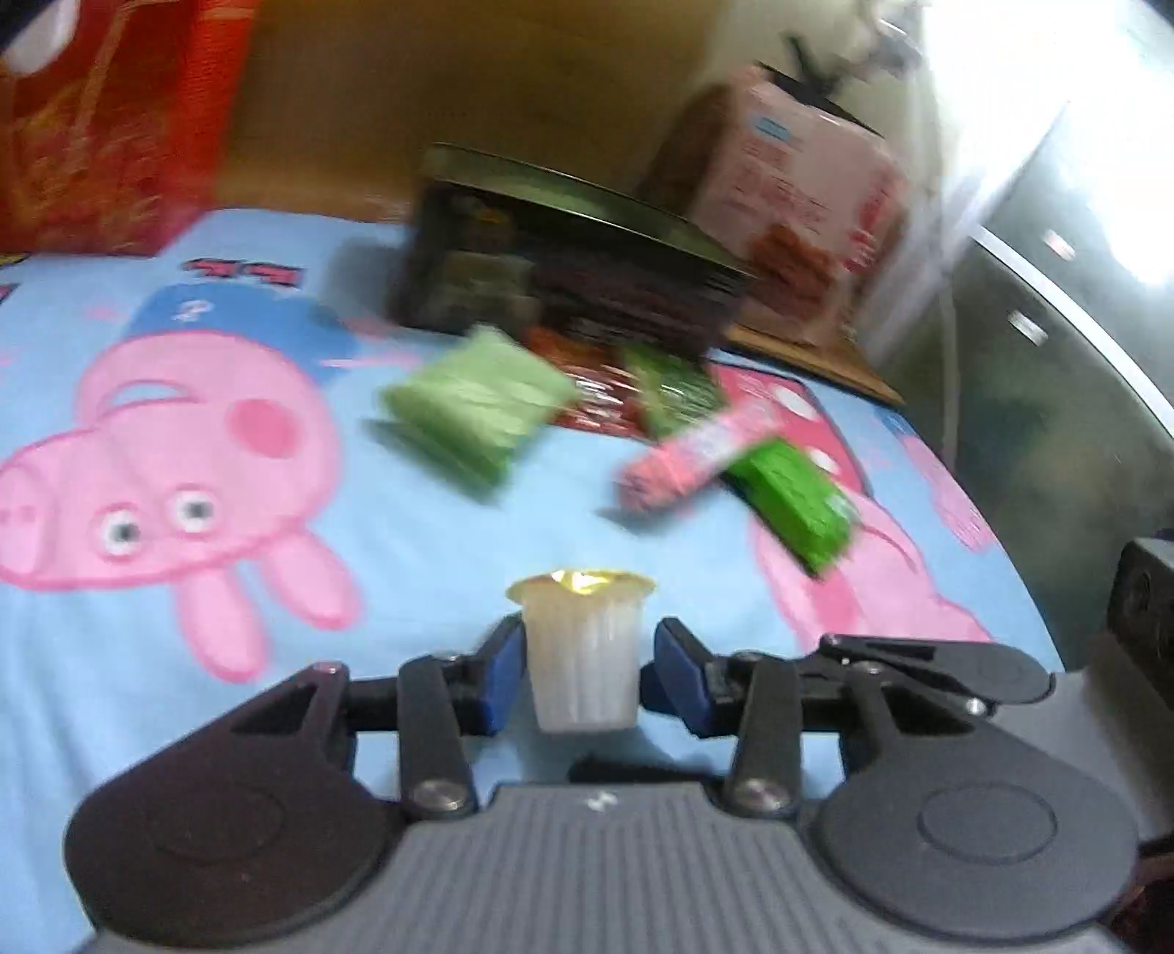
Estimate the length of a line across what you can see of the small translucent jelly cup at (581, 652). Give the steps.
Actual size ≈ 4.3 cm
Edge pixels: (581, 569), (581, 732)
Size in pixels = 732 - 569 = 163 px
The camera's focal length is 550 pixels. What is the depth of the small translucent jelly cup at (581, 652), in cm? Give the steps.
Distance = focal length · actual size / size in pixels = 550 · 4.3 / 163 = 14.5 cm
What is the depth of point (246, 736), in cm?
6.3
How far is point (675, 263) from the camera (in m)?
0.281
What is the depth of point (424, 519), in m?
0.186
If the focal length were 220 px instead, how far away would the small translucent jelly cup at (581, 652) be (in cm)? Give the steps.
Distance = focal length · actual size / size in pixels = 220 · 4.3 / 163 = 5.8 cm
